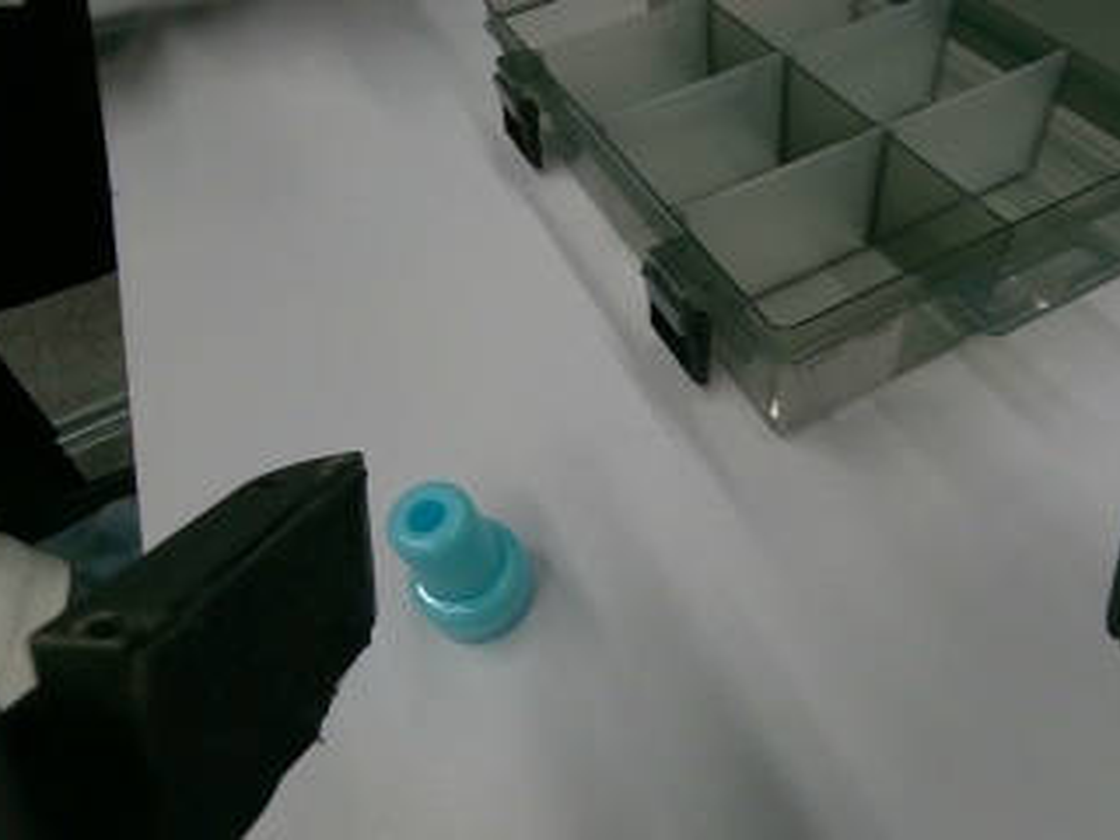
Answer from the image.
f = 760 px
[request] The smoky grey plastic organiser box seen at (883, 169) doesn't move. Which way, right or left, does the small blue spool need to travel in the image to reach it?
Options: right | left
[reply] right
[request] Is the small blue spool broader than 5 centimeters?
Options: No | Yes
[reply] No
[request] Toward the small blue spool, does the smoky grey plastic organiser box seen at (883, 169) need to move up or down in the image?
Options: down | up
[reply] down
